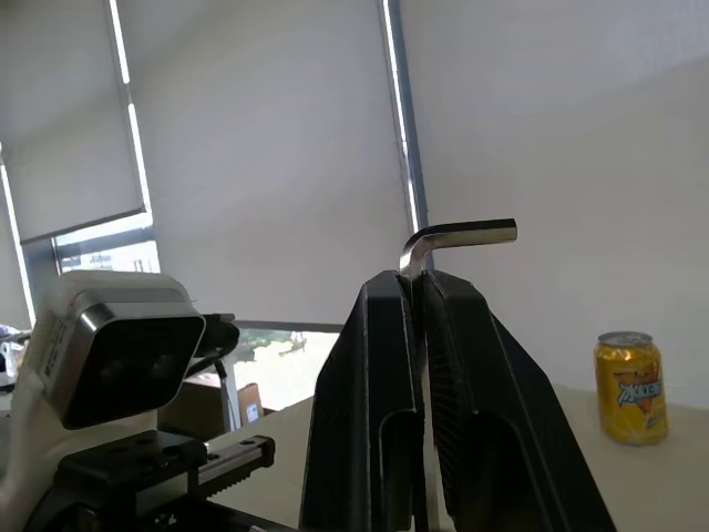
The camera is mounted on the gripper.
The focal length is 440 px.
The loose hex key at (418, 246) or the spot at pixel (603, 357): which one is nearer the camera?
1: the spot at pixel (603, 357)
2: the loose hex key at (418, 246)
2
Give me the direct distance from the loose hex key at (418, 246) to the spot at pixel (603, 357).
1: 1000 mm
2: 502 mm
2
Does the gap between the lens and the spot at pixel (399, 362) exceed 100 mm?
1: No
2: Yes
1
